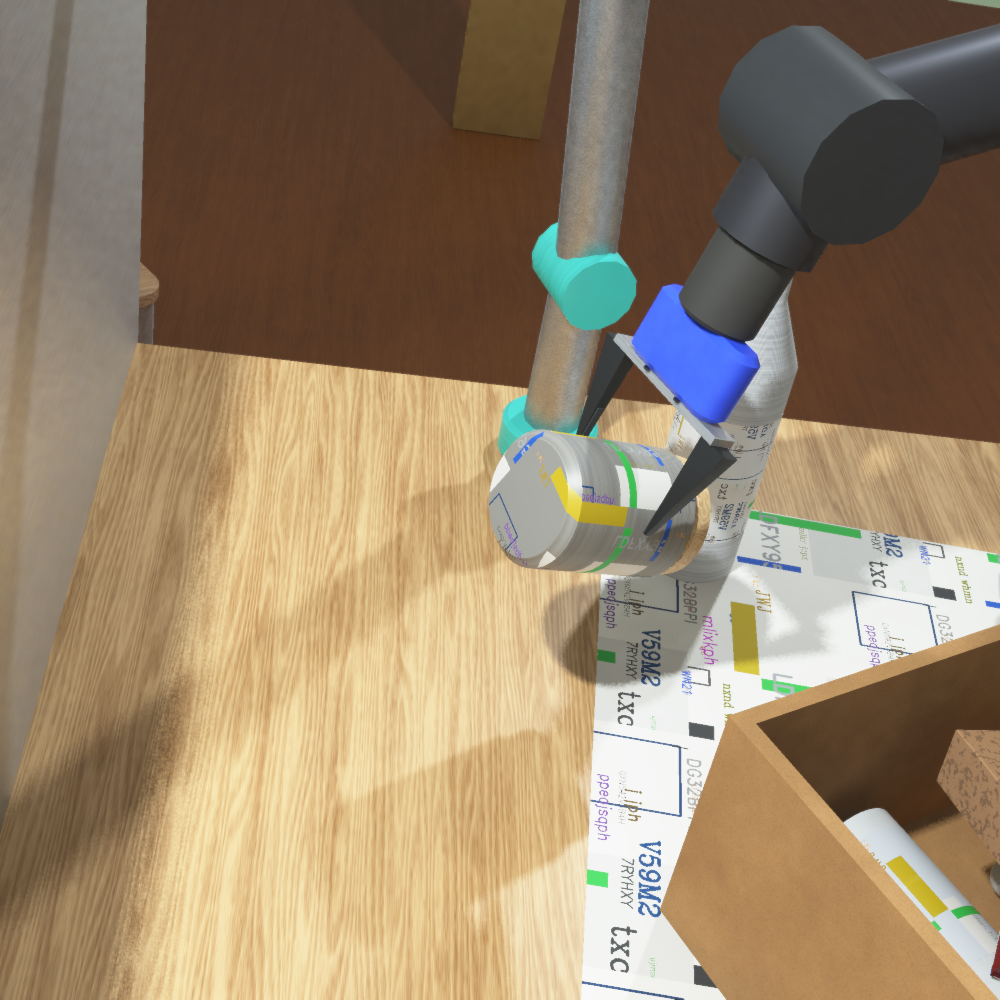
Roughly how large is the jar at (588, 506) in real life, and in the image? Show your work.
Physical span ≈ 14.2 cm
Endpoints: (490, 492), (708, 525)
Span in the image = √((708 − 490)² + (525 − 492)²) = 220 px
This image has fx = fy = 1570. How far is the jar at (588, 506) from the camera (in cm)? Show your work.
Distance = focal length × physical span / span in the image = 1570 × 14.2 / 220 = 101.3 cm
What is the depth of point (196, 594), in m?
1.114
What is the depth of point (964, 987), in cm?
73.7
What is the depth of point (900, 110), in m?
0.831
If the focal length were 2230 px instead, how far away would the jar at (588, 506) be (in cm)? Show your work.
Distance = focal length × physical span / span in the image = 2230 × 14.2 / 220 = 143.9 cm
